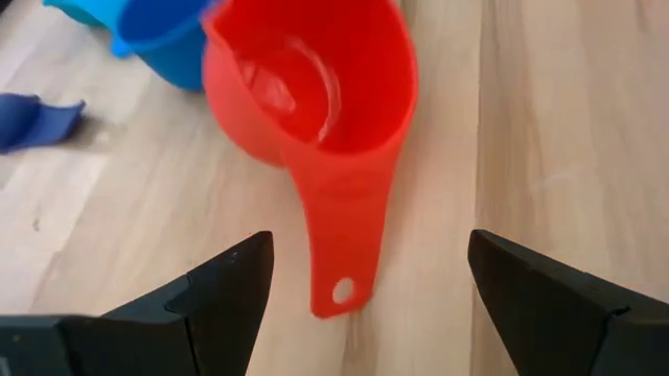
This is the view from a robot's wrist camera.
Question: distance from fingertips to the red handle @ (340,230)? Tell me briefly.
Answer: Distance is 2.3cm.

